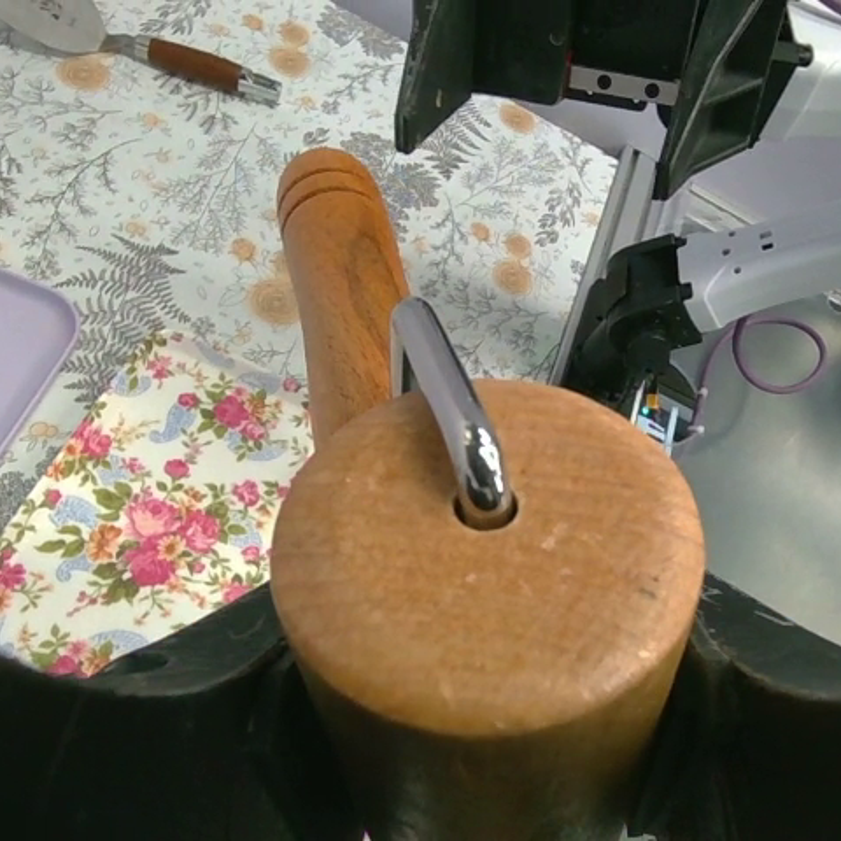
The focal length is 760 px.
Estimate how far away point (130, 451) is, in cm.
51.3
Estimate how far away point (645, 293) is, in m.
0.575
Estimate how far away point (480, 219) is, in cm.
73.2
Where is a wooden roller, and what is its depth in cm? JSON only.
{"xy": [486, 640], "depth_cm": 6.0}
